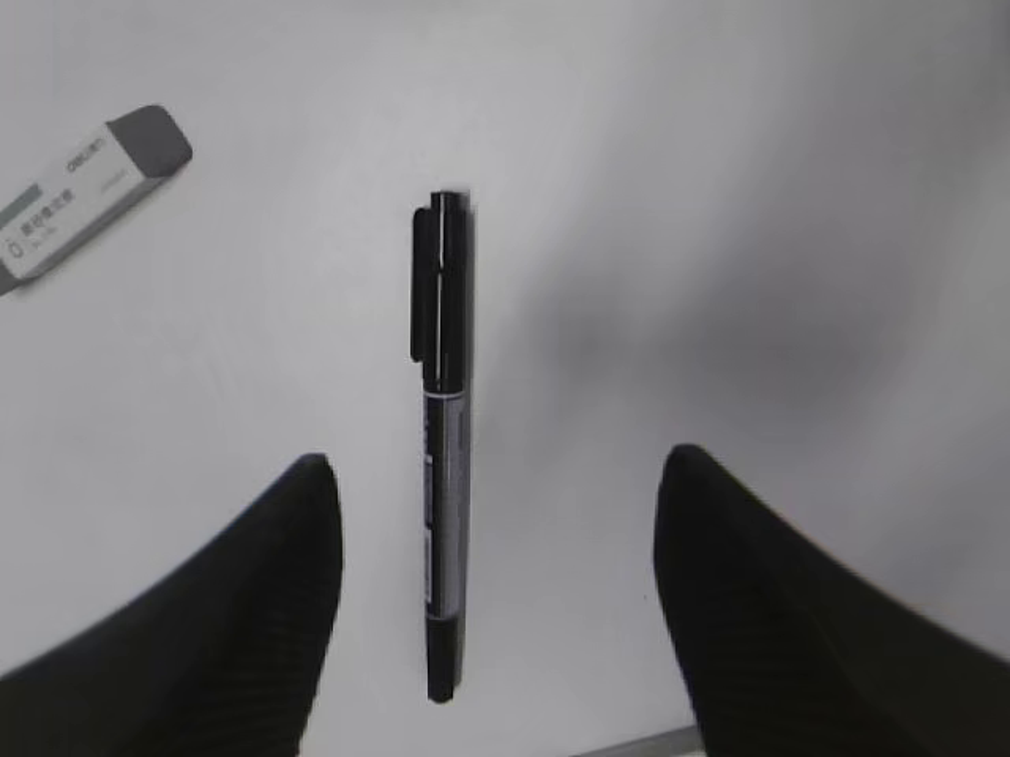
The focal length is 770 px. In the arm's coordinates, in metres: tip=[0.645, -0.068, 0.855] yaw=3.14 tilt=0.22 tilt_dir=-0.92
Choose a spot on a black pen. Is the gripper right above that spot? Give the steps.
Black pen: pixel (444, 229)
Where the gripper would land: (537, 367)
Offset right in the image ≈ -0.022 m
Offset up in the image ≈ 0.036 m
Image right, in the arm's axes = (cos(yaw), sin(yaw)) = (cos(3.14), sin(3.14)) = (-1.000, 0.002)
Image up, in the arm's axes = (-sin(yaw), cos(yaw)) = (-0.002, -1.000)
Move = offset right × image right + offset up × image up = -0.022 × (-1.000, 0.002) + 0.036 × (-0.002, -1.000) = (0.022, -0.036) m
New position = tip + move = (0.645, -0.068) + (0.022, -0.036) = (0.667, -0.104) m
Distance to move = √(0.022² + (-0.036)²) = 0.042 m
Lined up (within 0.02 m)? 0.042 ≥ 0.02, so no
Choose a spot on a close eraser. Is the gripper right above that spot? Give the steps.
Close eraser: pixel (117, 166)
Where the gripper would land: (537, 367)
Offset right in the image ≈ -0.101 m
Offset up in the image ≈ 0.051 m
Image right, in the arm's axes = (cos(yaw), sin(yaw)) = (cos(3.14), sin(3.14)) = (-1.000, 0.002)
Image up, in the arm's axes = (-sin(yaw), cos(yaw)) = (-0.002, -1.000)
Move = offset right × image right + offset up × image up = -0.101 × (-1.000, 0.002) + 0.051 × (-0.002, -1.000) = (0.101, -0.051) m
New position = tip + move = (0.645, -0.068) + (0.101, -0.051) = (0.746, -0.119) m
Distance to move = √(0.101² + (-0.051)²) = 0.113 m
Lined up (within 0.02 m)? 0.113 ≥ 0.02, so no
